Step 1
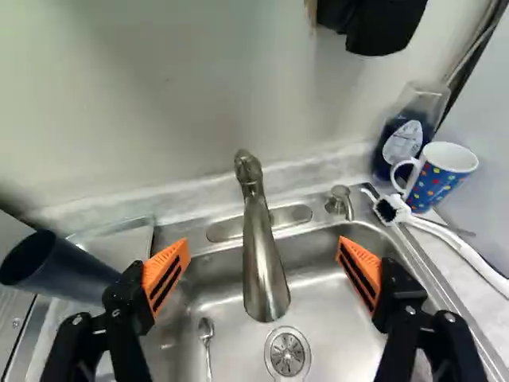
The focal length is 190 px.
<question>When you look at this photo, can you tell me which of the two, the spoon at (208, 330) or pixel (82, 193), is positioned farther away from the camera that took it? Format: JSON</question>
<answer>{"result": "spoon at (208, 330)"}</answer>
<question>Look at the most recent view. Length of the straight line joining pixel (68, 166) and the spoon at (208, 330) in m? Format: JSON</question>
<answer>{"result_m": 0.498}</answer>
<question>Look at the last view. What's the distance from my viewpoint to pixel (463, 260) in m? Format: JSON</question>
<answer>{"result_m": 0.363}</answer>
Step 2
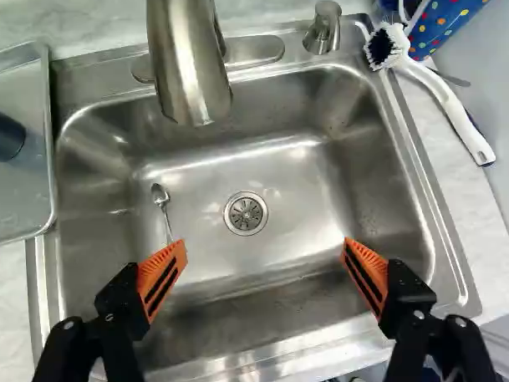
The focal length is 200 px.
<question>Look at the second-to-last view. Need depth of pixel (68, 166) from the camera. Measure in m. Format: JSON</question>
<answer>{"result_m": 0.382}</answer>
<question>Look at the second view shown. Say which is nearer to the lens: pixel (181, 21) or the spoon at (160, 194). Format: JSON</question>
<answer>{"result": "pixel (181, 21)"}</answer>
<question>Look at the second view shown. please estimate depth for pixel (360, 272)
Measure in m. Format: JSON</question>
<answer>{"result_m": 0.145}</answer>
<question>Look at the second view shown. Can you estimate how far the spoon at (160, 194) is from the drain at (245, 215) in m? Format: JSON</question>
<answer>{"result_m": 0.214}</answer>
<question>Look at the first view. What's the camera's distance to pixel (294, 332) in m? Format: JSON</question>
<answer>{"result_m": 0.495}</answer>
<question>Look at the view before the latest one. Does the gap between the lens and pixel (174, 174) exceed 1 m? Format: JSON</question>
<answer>{"result": false}</answer>
